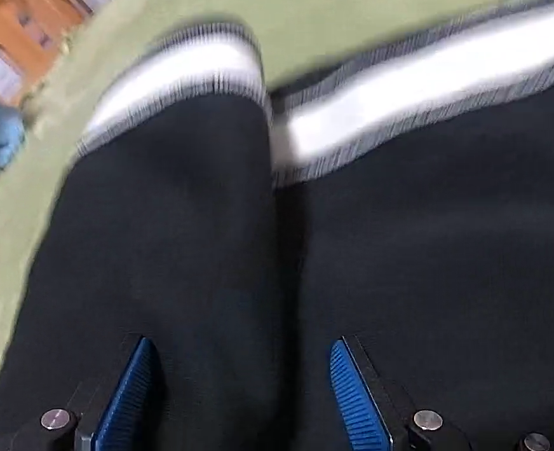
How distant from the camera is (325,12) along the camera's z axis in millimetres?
314

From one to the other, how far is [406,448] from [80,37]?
121.2cm

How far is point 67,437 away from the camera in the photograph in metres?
0.07

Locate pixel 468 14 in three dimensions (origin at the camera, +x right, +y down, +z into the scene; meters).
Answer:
(0.137, -0.147, 0.223)

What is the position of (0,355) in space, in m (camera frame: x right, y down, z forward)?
(-0.244, 0.114, 0.272)

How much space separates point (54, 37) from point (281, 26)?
3.316 feet

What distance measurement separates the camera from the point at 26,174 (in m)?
0.50

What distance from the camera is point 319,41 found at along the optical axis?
0.29 metres

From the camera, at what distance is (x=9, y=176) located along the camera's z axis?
0.56m

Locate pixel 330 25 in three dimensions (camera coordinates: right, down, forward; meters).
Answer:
(0.047, -0.167, 0.297)

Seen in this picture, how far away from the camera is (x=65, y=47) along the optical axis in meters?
0.94

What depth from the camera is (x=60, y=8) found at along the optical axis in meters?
0.94

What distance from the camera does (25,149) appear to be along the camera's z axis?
59.9 centimetres

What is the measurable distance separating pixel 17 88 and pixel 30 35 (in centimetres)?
19.3

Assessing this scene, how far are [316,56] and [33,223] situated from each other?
1.122 feet

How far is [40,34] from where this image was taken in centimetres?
93.5
